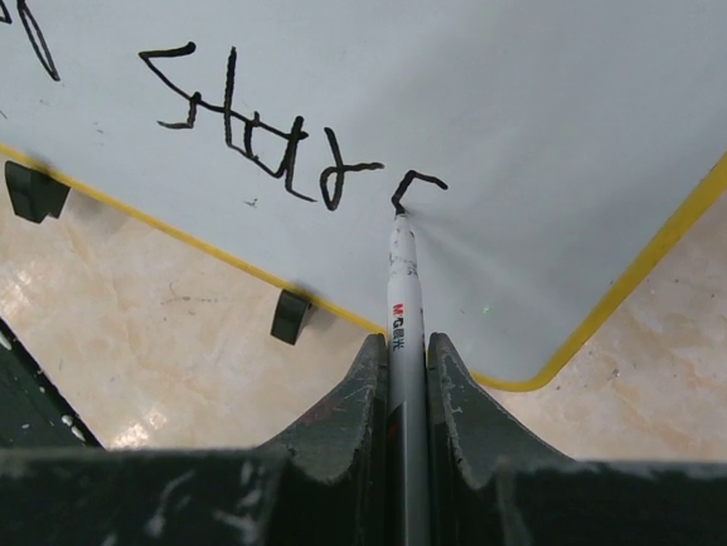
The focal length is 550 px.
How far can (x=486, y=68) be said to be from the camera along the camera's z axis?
13.2 centimetres

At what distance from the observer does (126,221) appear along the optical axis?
30.7 cm

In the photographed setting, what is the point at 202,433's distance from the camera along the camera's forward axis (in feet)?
1.009

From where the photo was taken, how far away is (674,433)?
24.9 cm

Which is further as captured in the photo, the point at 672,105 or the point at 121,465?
the point at 672,105

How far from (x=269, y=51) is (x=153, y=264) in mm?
177

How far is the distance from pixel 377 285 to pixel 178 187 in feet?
0.308

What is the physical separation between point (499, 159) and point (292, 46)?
6.6 cm

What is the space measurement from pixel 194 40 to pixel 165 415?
0.211 metres

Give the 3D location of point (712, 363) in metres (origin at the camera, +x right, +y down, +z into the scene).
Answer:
(0.167, 0.044, 0.242)

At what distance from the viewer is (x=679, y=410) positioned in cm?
24.7

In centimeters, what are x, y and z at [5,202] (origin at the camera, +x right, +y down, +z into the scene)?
(-19.6, -3.9, 32.4)

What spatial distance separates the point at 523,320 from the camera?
0.641ft

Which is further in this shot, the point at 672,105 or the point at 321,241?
the point at 321,241

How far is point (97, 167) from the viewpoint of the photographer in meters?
0.257

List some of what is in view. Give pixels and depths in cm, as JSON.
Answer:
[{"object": "thin marker pen", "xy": [405, 307], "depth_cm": 14.7}, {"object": "whiteboard", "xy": [461, 67], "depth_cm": 13.5}]

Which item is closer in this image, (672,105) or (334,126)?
(672,105)

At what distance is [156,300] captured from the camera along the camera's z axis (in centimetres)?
30.7
